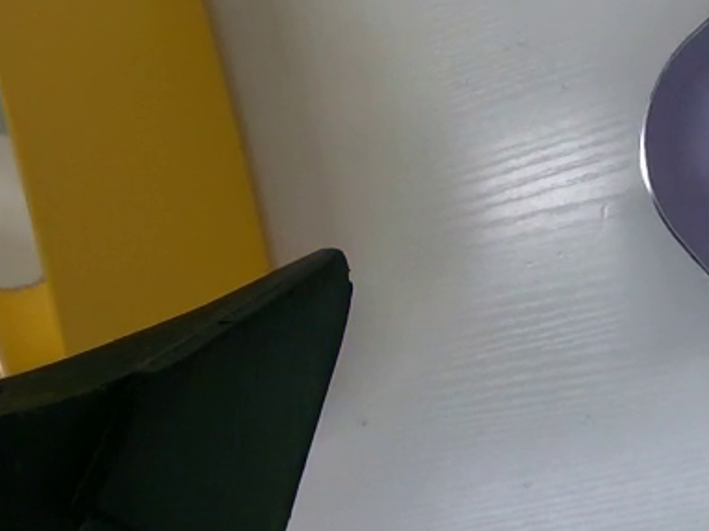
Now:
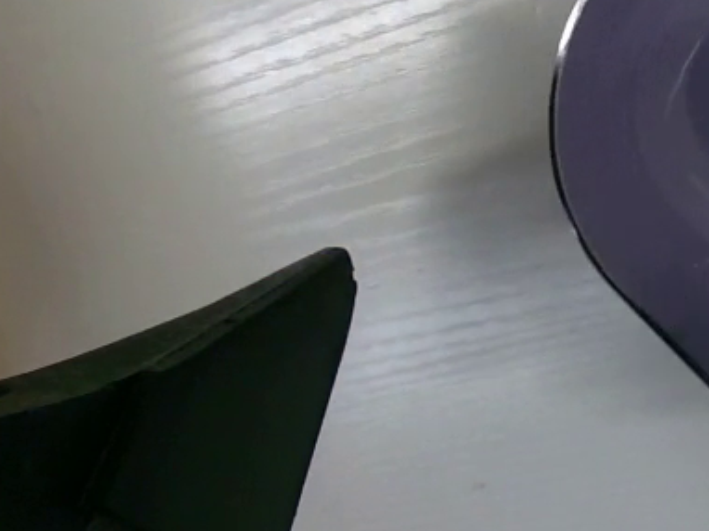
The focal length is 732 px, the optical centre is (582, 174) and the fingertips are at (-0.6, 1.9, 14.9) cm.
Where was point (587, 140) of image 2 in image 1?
[665, 155]
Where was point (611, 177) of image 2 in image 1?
[679, 180]
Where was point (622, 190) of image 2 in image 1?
[686, 189]
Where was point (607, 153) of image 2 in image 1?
[677, 166]
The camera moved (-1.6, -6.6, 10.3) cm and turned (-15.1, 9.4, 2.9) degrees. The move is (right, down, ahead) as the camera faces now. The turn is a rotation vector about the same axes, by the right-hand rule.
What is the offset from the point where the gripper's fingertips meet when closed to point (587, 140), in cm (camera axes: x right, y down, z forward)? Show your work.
In image 1: (665, 155)
Lens distortion: small
Corrected for the turn = (665, 155) rotated by (15.1, -9.4, -2.9) degrees = (539, -45)
Parallax in y = -45 - 140 = -185 px
Pixels from centre = -45 - 174 = -219 px
Depth = (focal length × move down - pixels from centre × move ahead) / parallax = (732 × (-6.6) - (-219) × 10.3) / (-185) = (-4831.2 - (-2255.7)) / (-185) = -2575.5 / (-185) = 13.9 cm
Right of the camera = (x - centre x) × depth / focal length = (587 - 582) × 13.9 / 732 = 0.1 cm
Down from the camera = (y - centre y) × depth / focal length = (140 - 174) × 13.9 / 732 = -0.6 cm
From the fingertips = (right, down, depth) - fingertips = (0.1, -0.6, 13.9) - (-0.6, 1.9, 14.9) = (0.7, -2.5, -1.0) cm
Is that point where the fingertips would close? no
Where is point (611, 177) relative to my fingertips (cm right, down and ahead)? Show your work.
In image 1: (679, 180)
Lens distortion: small
Corrected for the turn = (679, 180) rotated by (15.1, -9.4, -2.9) degrees = (554, -19)
Parallax in y = -19 - 177 = -196 px
Pixels from centre = -19 - 174 = -193 px
Depth = (focal length × move down - pixels from centre × move ahead) / parallax = (732 × (-6.6) - (-193) × 10.3) / (-196) = (-4831.2 - (-1987.9)) / (-196) = -2843.3 / (-196) = 14.5 cm
Right of the camera = (x - centre x) × depth / focal length = (611 - 582) × 14.5 / 732 = 0.6 cm
Down from the camera = (y - centre y) × depth / focal length = (177 - 174) × 14.5 / 732 = 0.1 cm
From the fingertips = (right, down, depth) - fingertips = (0.6, 0.1, 14.5) - (-0.6, 1.9, 14.9) = (1.2, -1.8, -0.4) cm
Is that point where the fingertips would close? maybe
